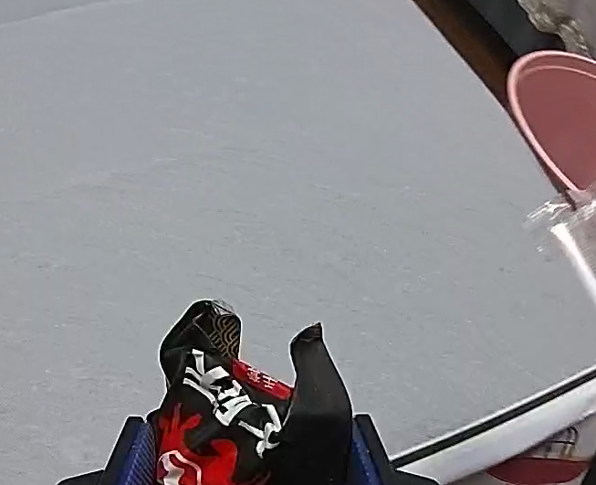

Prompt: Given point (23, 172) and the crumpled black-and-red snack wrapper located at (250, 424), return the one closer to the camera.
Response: The crumpled black-and-red snack wrapper located at (250, 424).

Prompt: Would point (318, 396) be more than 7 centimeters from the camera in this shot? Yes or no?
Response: Yes.

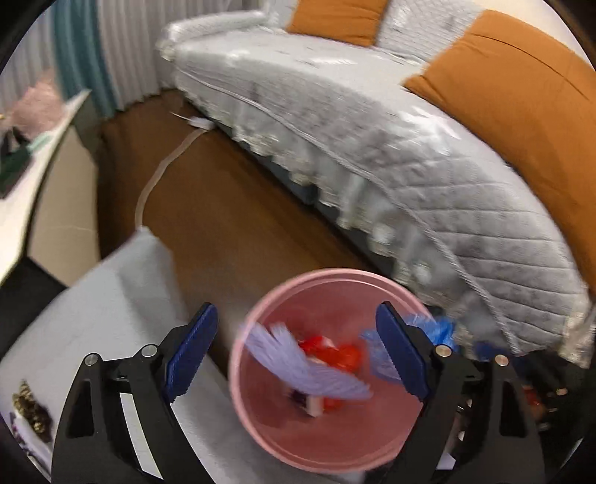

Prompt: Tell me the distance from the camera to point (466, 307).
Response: Around 31.4 centimeters.

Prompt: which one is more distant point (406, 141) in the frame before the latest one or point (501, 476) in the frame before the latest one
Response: Point (406, 141) in the frame before the latest one.

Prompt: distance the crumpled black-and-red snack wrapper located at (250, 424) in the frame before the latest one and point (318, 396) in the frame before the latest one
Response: Around 1.4 centimeters.

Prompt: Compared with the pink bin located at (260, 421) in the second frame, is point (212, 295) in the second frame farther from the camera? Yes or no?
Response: Yes.

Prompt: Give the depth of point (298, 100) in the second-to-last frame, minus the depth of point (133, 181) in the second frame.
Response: -37.6 centimeters.

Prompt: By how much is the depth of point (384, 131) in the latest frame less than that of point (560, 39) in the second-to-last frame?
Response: 49.2 centimeters.

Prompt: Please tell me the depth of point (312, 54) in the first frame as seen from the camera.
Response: Around 39.2 centimeters.

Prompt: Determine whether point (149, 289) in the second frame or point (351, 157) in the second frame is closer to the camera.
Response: Point (149, 289) in the second frame.

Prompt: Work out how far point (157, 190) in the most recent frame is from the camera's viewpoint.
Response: Around 71.2 centimeters.

